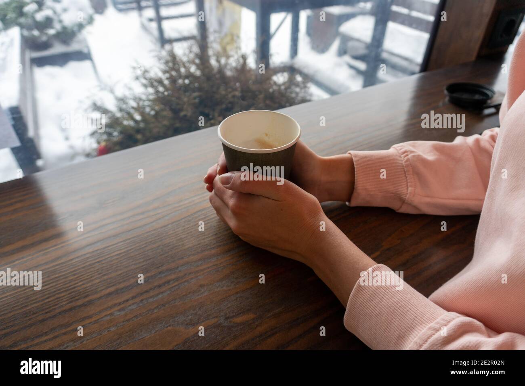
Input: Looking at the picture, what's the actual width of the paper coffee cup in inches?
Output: 3.2in.
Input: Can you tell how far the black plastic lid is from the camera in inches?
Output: 30.5in.
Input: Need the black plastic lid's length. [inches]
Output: 3.4in.
